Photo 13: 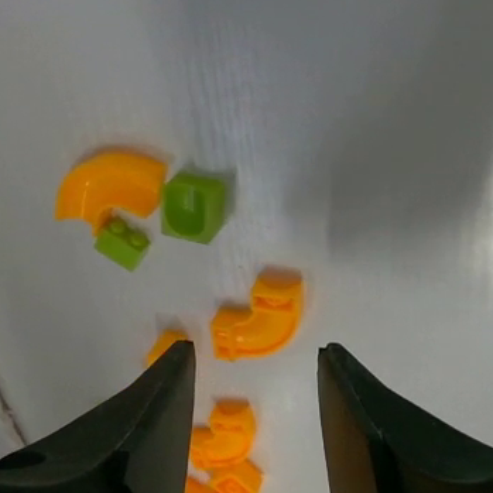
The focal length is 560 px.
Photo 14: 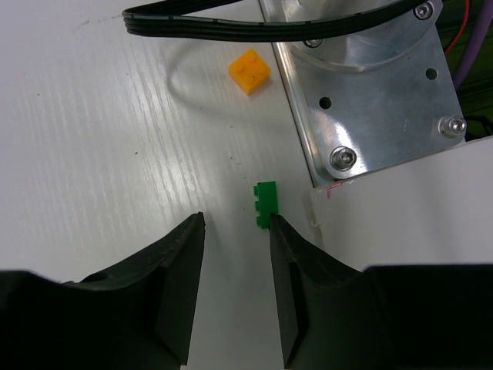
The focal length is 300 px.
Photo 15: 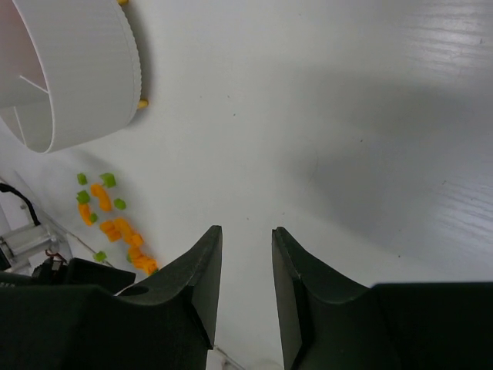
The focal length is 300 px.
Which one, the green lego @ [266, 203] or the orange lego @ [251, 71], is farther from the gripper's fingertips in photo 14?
the orange lego
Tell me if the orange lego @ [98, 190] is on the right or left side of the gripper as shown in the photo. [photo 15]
left
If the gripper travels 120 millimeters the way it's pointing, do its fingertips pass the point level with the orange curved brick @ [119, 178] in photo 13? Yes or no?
yes
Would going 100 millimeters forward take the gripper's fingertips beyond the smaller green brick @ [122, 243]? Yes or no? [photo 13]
yes
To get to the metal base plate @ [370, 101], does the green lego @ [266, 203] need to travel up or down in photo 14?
up
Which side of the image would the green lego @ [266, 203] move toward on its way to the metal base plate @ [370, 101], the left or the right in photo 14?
right
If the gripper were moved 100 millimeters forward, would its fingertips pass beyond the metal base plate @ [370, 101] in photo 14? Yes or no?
yes
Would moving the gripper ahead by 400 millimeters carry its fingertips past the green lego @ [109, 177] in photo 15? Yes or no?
yes
